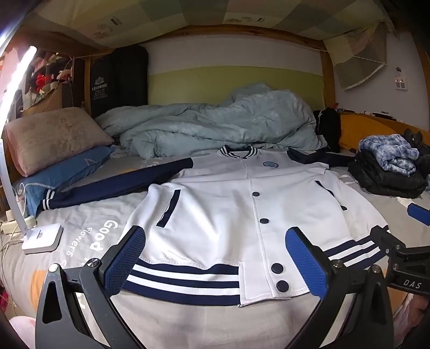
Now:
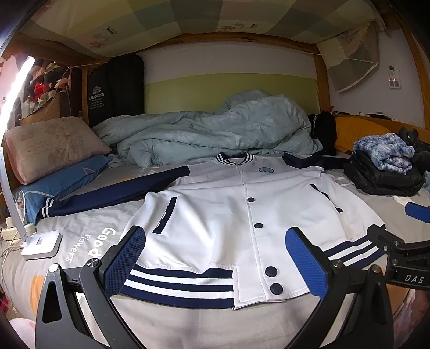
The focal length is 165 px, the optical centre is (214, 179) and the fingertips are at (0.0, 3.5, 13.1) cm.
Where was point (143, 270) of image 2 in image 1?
[146, 265]
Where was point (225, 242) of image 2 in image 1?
[231, 238]
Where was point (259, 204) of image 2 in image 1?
[264, 199]
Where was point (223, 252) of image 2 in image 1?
[229, 248]
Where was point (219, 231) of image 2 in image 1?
[225, 225]
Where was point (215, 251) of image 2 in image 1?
[221, 246]
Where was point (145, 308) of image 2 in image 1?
[149, 304]
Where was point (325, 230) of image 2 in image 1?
[330, 228]
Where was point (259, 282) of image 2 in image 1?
[265, 279]
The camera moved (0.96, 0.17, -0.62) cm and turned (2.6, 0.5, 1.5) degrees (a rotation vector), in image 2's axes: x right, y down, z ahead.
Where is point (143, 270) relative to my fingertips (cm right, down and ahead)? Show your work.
In image 1: (146, 265)
Lens distortion: too large to triangulate
Estimated depth ≈ 20.9 cm
Right of the camera ≈ -10.9 cm
Down from the camera ≈ 14.0 cm
From the fingertips = (right, down, depth) - fingertips = (-10.9, 14.0, 20.9) - (0.0, 3.5, 13.1) = (-10.9, 10.5, 7.8) cm
Between the fingers? no
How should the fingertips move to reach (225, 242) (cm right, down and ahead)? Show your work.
In image 1: (231, 238)
Lens distortion: small
Without the rotation = (231, 238) rotated by (-2.6, -0.5, -1.5) degrees = (231, 246)
Shift in x = 231 - 225 = 6 px, too small to triangulate
Estimated depth ≈ 25.2 cm
Right of the camera ≈ 1.9 cm
Down from the camera ≈ 10.2 cm
From the fingertips = (right, down, depth) - fingertips = (1.9, 10.2, 25.2) - (0.0, 3.5, 13.1) = (1.9, 6.7, 12.1) cm
Between the fingers? no
